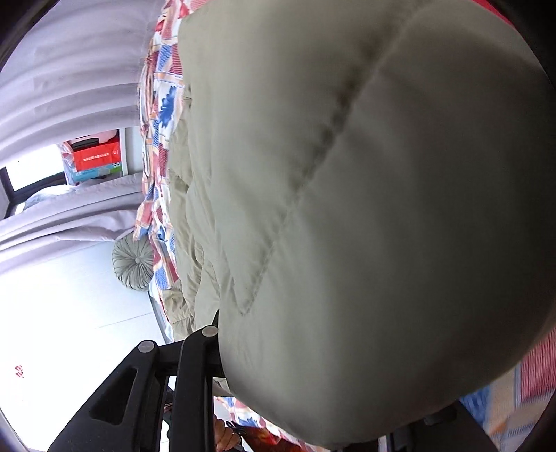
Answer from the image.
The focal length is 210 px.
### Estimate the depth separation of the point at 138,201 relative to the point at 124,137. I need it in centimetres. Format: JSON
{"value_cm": 22.6}

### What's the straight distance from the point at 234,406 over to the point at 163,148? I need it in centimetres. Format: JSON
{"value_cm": 89.3}

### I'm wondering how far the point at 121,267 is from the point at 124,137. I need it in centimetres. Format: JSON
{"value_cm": 74.9}

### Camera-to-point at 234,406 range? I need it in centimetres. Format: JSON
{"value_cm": 60.9}

